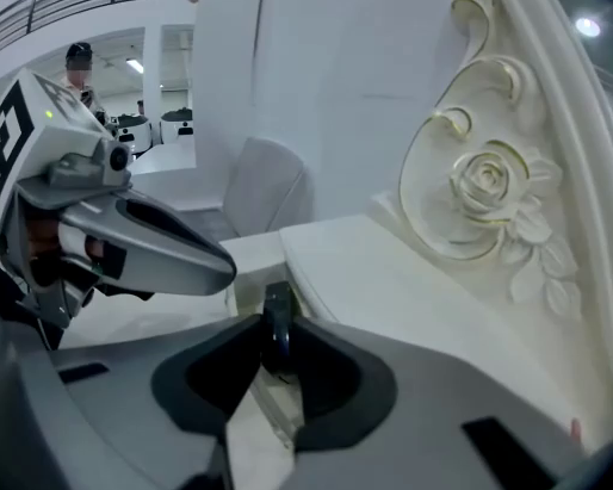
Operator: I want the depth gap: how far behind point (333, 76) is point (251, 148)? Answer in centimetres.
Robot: 33.5
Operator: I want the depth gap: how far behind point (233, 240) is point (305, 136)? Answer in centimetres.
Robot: 6.4
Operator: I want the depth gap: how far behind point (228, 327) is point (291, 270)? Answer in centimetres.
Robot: 6.7
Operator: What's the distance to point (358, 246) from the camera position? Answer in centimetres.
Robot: 18.1
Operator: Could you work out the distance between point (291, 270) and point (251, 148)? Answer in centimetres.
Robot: 61.0
